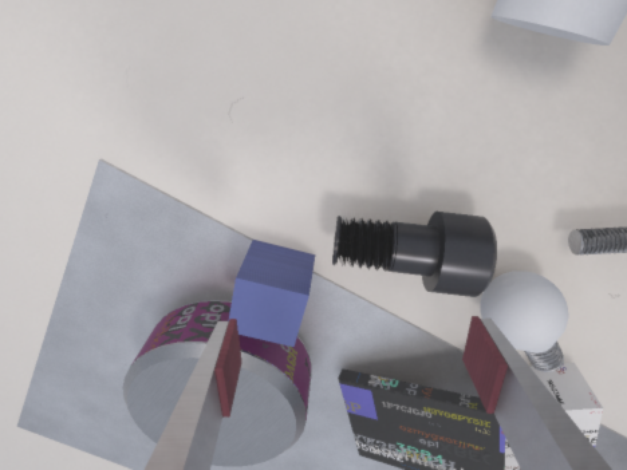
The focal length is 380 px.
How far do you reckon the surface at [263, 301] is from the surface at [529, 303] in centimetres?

About 10.0cm.

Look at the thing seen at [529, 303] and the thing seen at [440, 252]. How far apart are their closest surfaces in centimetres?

About 0.9cm.

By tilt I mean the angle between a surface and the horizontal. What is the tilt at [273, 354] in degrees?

About 90 deg.

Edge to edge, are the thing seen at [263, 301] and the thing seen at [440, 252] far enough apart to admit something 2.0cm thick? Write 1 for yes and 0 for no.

0

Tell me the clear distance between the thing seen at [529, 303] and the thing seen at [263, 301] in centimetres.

About 7.1cm.

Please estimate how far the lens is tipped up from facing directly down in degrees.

About 31 deg.

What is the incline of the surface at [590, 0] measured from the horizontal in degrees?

About 2 deg.

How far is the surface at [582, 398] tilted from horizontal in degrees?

About 90 deg.

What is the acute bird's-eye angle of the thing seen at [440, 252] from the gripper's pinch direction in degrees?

About 5 deg.

